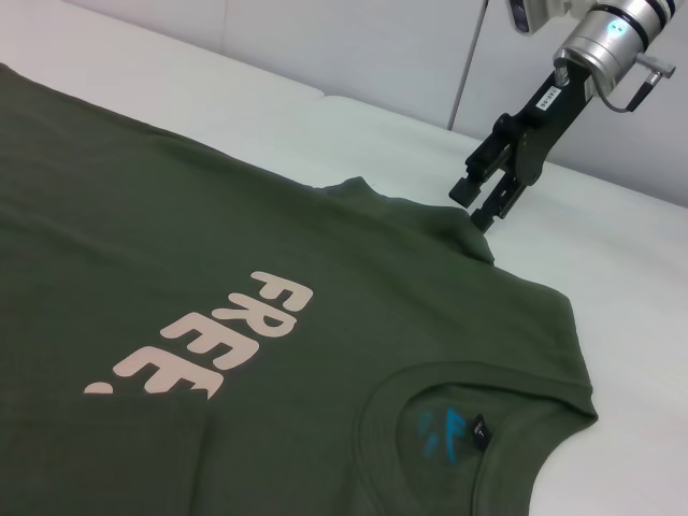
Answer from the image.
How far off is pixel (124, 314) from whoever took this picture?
Roughly 38.2cm
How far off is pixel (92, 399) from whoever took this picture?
Roughly 31.8cm
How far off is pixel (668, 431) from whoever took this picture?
Roughly 38.7cm
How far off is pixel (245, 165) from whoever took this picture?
Roughly 59.4cm
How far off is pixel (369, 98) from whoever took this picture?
Roughly 89.2cm
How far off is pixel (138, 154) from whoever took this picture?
Roughly 58.5cm
